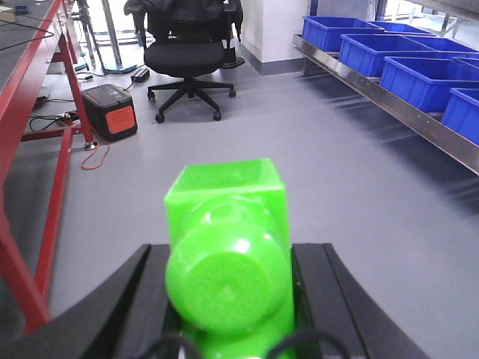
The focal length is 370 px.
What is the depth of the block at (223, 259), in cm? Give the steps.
True size ~ 2.9 cm
Endpoints: (167, 263), (291, 256)
Size in pixels = sqrt((291 - 167)**2 + (263 - 256)**2) = 124 px
Depth = focal length * true size / size in pixels = 370 * 2.9 / 124 = 8.7 cm
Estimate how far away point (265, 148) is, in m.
2.150
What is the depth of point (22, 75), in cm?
107.0
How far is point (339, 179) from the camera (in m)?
1.902
